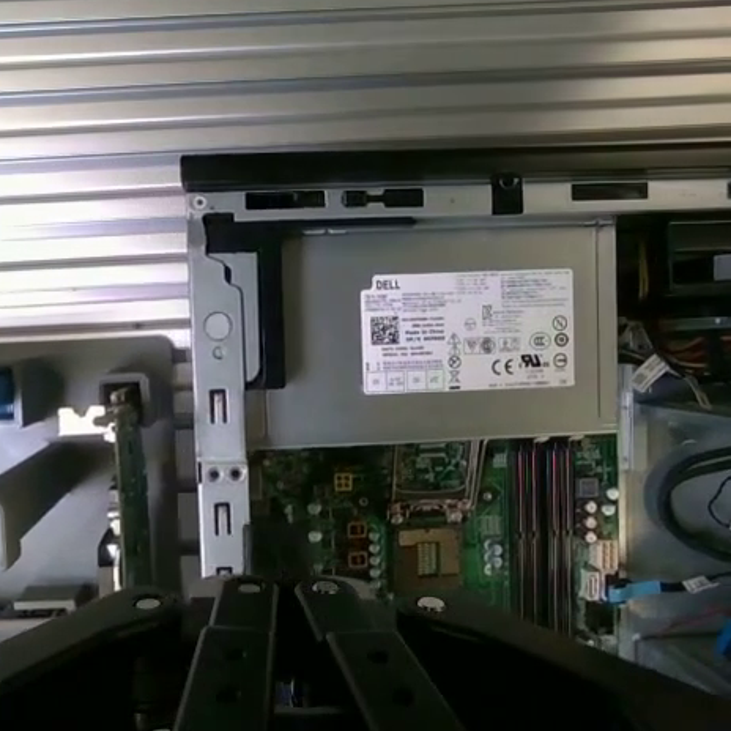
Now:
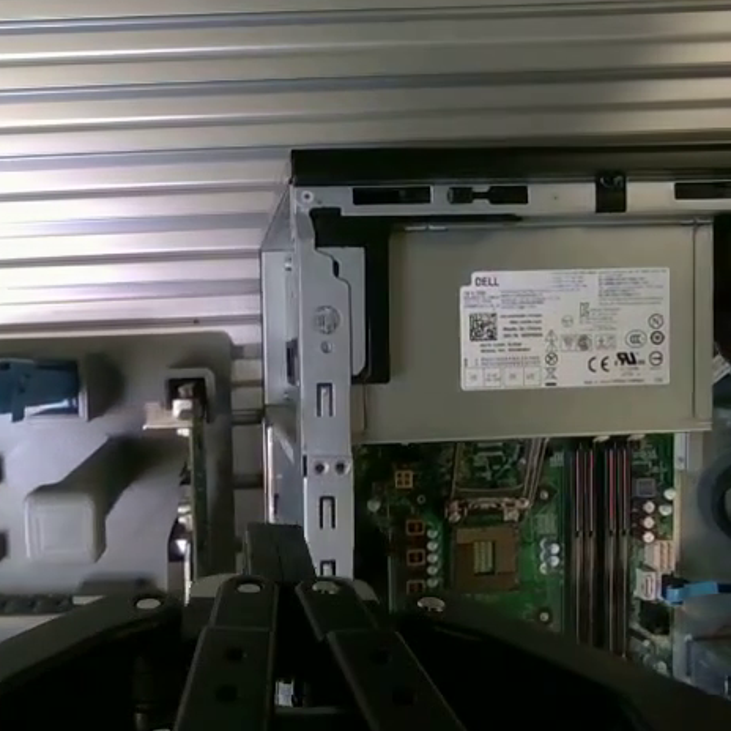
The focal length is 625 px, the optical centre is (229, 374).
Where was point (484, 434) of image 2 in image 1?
[393, 438]
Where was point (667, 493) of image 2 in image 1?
[609, 493]
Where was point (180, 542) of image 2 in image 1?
[111, 547]
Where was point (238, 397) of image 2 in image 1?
[180, 401]
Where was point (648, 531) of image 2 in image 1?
[590, 531]
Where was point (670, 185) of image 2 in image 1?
[567, 186]
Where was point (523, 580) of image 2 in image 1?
[468, 582]
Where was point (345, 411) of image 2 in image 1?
[239, 418]
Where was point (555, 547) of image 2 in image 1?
[498, 548]
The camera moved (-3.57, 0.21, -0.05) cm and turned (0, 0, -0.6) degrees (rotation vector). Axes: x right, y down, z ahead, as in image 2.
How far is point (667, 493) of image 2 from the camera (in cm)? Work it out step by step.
Same point in image 1: (609, 493)
Lens distortion: small
With the camera's turn undone = (609, 493) rotated by (0, 0, 0.6) degrees = (608, 497)
Parallax in x = 608 − 667 = -59 px
Pixels from centre = 608 − 229 = 379 px
Depth = (focal length × move right − pixels from centre × move ahead) / parallax = (625 × (-3.57) − 379 × (-0.05)) / (-59) = (-2231.25 − (-18.95)) / (-59) = -2212.3 / (-59) = 37.5 cm
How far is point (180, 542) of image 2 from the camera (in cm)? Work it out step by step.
Same point in image 1: (111, 547)
Lens distortion: small
With the camera's turn undone = (111, 547) rotated by (0, 0, 0.6) degrees = (109, 546)
Parallax in x = 109 − 180 = -71 px
Pixels from centre = 109 − 229 = -120 px
Depth = (focal length × move right − pixels from centre × move ahead) / parallax = (625 × (-3.57) − (-120) × (-0.05)) / (-71) = (-2231.25 − 6) / (-71) = -2237.25 / (-71) = 31.5 cm
